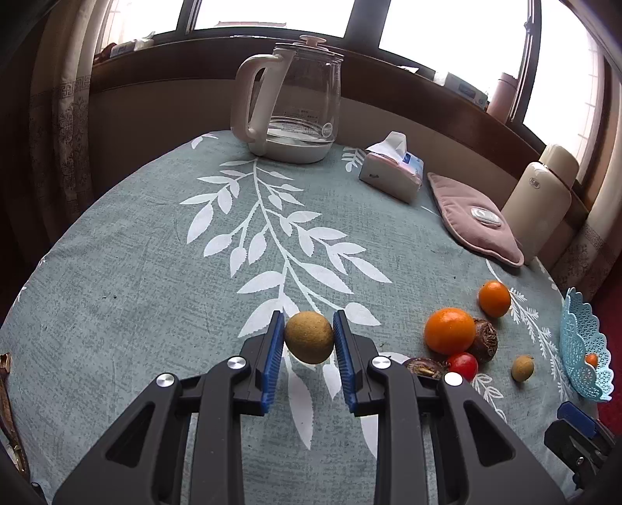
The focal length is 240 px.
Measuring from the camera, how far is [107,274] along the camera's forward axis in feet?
0.433

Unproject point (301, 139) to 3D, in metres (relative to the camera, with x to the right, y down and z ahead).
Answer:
(-0.010, -0.178, 0.334)

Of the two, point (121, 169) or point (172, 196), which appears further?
point (121, 169)

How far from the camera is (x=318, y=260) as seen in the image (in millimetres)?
202

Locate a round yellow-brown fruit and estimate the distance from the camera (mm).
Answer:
[309,336], 111 mm

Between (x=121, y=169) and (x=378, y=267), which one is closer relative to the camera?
(x=378, y=267)

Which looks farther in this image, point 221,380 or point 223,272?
point 223,272

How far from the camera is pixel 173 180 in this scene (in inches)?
9.00

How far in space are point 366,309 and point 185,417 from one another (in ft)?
0.477

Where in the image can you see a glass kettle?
(292, 105)

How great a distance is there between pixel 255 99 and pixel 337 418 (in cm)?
41.8

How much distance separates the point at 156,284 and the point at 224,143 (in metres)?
0.279

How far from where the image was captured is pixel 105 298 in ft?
0.390

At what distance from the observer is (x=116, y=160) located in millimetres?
536

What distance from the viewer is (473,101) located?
1.243 feet

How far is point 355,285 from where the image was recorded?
0.192m

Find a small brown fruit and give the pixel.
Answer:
[522, 368]

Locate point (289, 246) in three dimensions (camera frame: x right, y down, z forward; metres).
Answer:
(-0.016, -0.009, 0.205)

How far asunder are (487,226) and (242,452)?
0.408 metres

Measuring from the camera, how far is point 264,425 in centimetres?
10.2
